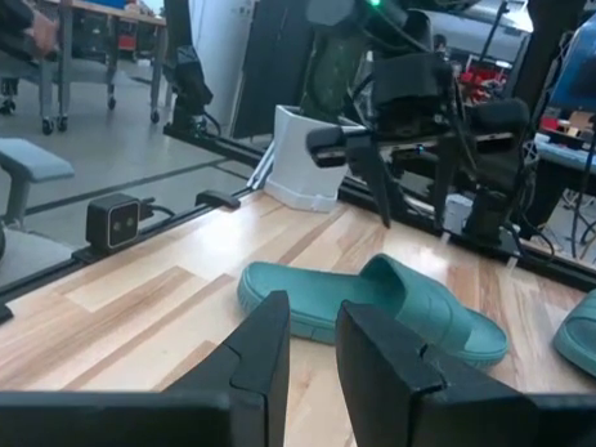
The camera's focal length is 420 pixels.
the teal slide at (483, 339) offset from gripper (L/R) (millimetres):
right by 190
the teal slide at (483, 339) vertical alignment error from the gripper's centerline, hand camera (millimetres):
down by 176
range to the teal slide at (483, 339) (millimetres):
395
